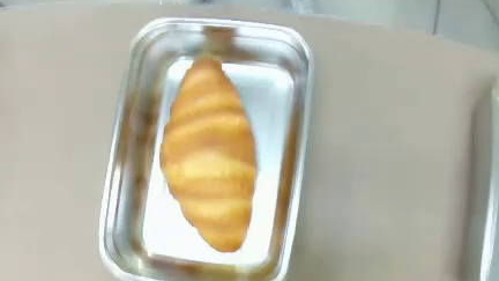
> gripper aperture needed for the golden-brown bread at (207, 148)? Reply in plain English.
I'd say 6.5 cm.
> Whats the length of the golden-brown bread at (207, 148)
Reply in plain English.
13.5 cm, roughly.
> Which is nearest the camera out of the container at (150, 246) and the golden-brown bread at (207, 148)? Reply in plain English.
The golden-brown bread.
